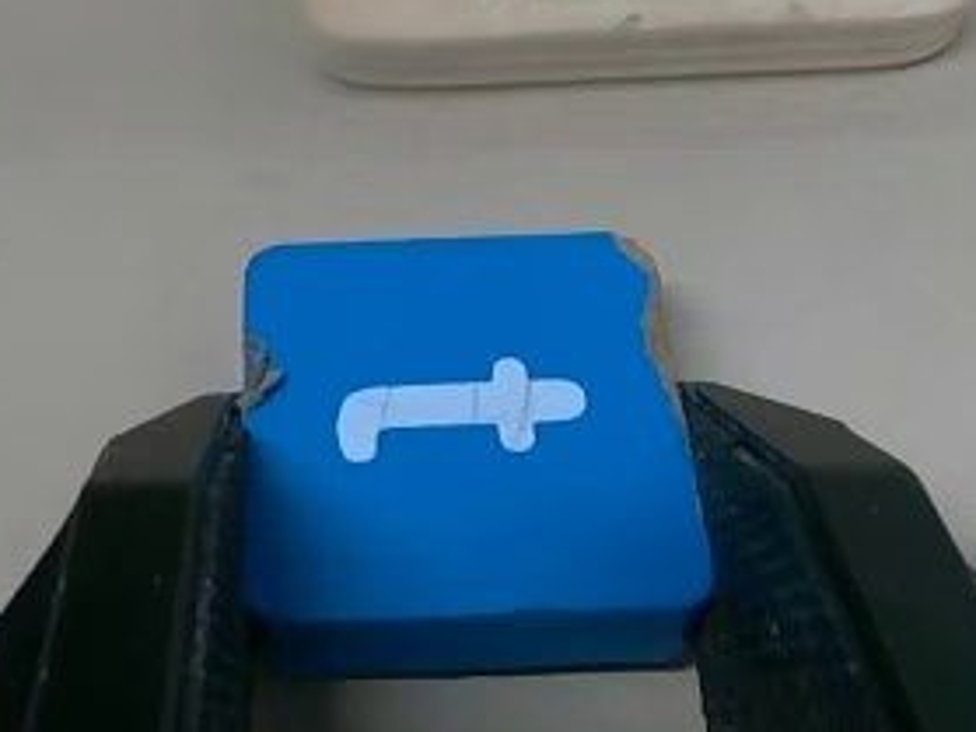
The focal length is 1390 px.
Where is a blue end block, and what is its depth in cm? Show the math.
Pixel: (474, 478)
Edge pixels: (467, 239), (482, 669)
Size in the image = sqrt((482 - 467)^2 + (669 - 239)^2) = 430 px
True size: about 3.0 cm
Distance from the camera = focal length * true size / size in the image = 1390 * 3.0 / 430 = 9.7 cm
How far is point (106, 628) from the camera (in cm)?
6.8
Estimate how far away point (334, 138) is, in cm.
11.6
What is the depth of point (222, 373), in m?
0.107
